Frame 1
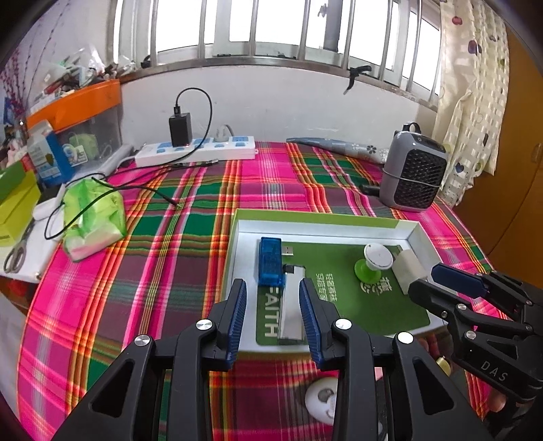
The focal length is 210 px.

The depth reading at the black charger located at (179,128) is thirty-five centimetres.
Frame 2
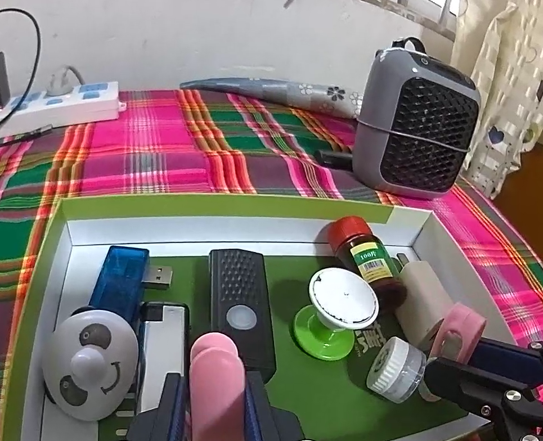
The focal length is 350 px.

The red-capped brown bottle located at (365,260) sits eighteen centimetres from the camera.
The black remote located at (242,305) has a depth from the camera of fifteen centimetres.
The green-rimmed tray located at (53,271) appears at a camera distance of fourteen centimetres.
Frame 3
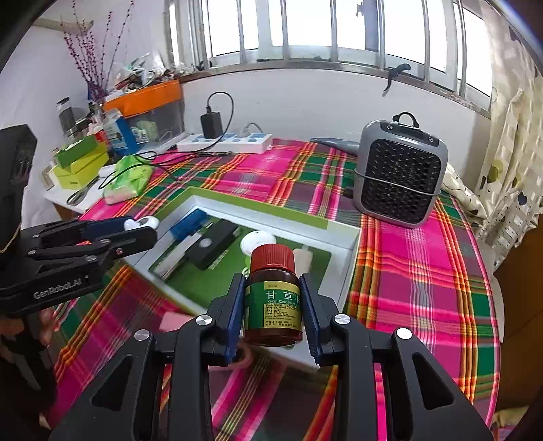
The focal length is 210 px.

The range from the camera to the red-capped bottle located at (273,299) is ten centimetres.
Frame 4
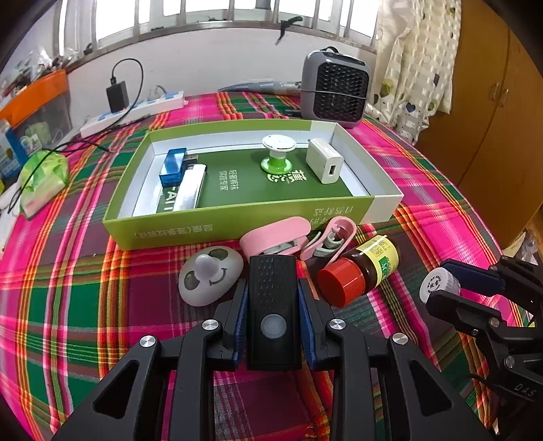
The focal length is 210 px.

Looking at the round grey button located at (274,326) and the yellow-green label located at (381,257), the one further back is the yellow-green label.
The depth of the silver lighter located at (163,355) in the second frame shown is thirteen centimetres.
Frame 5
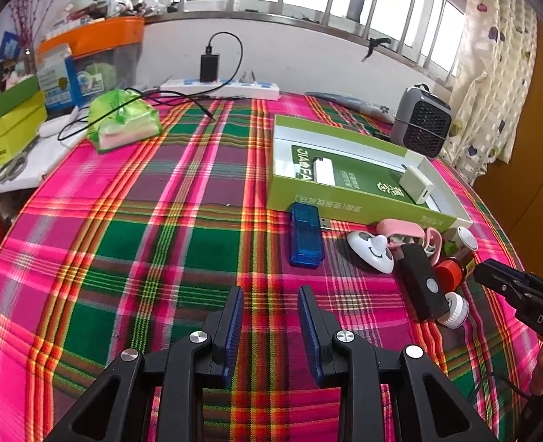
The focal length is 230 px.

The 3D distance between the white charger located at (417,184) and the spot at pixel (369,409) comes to twenty-seven centimetres.
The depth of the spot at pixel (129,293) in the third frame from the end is twenty centimetres.
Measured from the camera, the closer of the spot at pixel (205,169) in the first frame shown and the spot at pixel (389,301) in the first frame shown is the spot at pixel (389,301) in the first frame shown.
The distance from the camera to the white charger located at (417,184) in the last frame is twenty-five centimetres.
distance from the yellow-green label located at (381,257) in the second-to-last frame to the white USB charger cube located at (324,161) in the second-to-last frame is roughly eleven centimetres
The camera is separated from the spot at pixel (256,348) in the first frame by fifteen centimetres.
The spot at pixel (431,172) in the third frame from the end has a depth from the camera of eighteen centimetres.
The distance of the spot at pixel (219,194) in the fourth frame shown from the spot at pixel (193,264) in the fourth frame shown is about eight centimetres.
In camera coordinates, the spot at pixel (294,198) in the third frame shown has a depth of thirty-one centimetres.
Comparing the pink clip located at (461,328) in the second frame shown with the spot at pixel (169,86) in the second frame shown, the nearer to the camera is the pink clip located at (461,328) in the second frame shown.
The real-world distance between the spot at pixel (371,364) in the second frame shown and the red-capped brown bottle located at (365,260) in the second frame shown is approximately five centimetres.
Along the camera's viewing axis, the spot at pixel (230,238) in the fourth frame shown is fifteen centimetres out.
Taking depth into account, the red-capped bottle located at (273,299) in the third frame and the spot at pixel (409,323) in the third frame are sixteen centimetres apart.
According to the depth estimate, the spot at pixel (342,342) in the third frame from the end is seven centimetres from the camera.
